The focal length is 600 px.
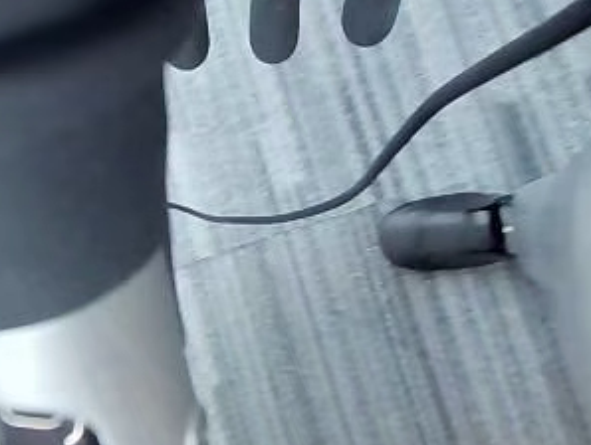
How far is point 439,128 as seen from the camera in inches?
24.26

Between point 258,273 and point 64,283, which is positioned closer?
point 64,283

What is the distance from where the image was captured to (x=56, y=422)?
9.9 cm

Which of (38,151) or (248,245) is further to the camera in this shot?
(248,245)

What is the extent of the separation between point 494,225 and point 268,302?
0.241m

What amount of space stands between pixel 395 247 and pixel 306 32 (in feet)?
0.802

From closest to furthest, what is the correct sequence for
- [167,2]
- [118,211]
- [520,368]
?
[167,2], [118,211], [520,368]

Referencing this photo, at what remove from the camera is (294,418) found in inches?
25.83

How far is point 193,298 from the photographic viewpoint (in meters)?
0.678

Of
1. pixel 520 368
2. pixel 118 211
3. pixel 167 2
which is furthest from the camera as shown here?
pixel 520 368

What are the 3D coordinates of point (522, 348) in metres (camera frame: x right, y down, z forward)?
(0.208, 0.117, 0.606)

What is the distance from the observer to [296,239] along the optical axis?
25.59 inches

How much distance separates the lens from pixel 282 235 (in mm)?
653

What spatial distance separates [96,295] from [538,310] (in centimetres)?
57.7

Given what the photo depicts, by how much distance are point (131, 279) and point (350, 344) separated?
22.38 inches

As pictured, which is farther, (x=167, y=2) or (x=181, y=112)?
(x=181, y=112)

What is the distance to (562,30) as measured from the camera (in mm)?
217

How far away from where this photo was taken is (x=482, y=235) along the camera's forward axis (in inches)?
22.03

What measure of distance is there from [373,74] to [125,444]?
22.11 inches

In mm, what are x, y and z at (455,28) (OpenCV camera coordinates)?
(154, -191, 608)

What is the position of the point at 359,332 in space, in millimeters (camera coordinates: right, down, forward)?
(63, 112, 638)

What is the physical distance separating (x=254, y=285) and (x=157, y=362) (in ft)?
1.829

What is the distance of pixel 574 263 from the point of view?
0.233 metres
